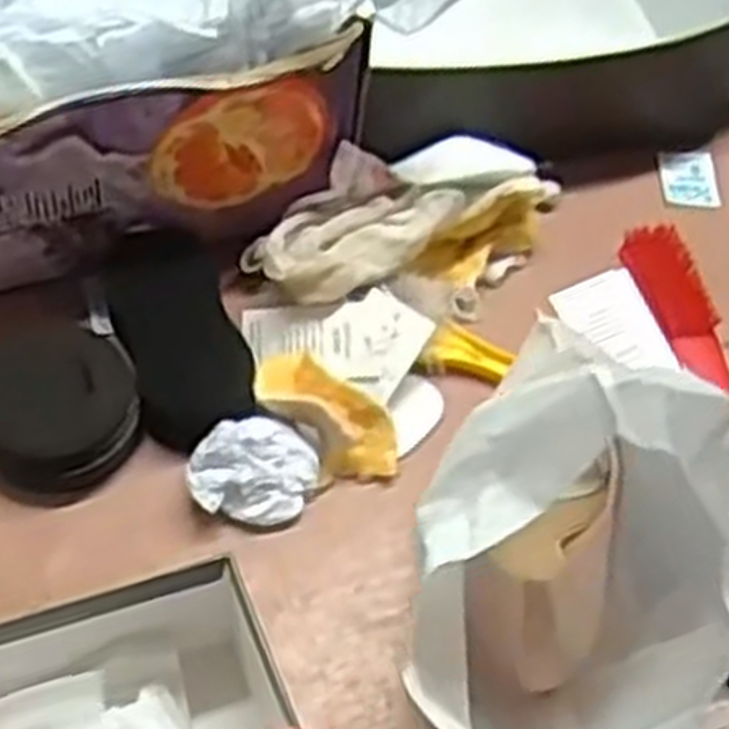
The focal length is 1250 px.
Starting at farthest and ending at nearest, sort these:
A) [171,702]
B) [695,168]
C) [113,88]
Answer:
[695,168] → [113,88] → [171,702]

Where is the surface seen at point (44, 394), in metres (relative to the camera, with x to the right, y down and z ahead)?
(-0.167, 0.015, 0.641)

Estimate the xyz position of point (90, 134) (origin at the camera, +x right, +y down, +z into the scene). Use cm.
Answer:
(-13.9, -11.6, 63.6)

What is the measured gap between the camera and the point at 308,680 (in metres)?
0.598

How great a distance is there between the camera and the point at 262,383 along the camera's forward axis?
0.678 metres

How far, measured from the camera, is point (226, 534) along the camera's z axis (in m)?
0.642

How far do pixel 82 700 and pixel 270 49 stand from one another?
349mm

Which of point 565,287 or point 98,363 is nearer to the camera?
point 98,363

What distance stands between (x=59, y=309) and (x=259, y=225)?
0.420 ft

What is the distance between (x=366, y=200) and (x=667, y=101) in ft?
0.682

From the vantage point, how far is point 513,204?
0.735 meters

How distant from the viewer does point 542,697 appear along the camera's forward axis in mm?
521

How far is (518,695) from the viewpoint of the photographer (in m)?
0.521

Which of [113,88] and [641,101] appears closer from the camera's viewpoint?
[113,88]

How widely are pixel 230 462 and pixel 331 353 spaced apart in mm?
93

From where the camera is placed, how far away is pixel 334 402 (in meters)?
0.659

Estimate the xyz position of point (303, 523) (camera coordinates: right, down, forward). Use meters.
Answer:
(-0.032, 0.083, 0.651)

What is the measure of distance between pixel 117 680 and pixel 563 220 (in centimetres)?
40.5

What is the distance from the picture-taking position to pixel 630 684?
19.44 inches

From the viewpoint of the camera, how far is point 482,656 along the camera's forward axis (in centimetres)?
52.0

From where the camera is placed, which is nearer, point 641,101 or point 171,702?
point 171,702

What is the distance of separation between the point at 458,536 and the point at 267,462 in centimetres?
21.7

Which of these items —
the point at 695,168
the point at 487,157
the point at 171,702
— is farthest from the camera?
the point at 695,168
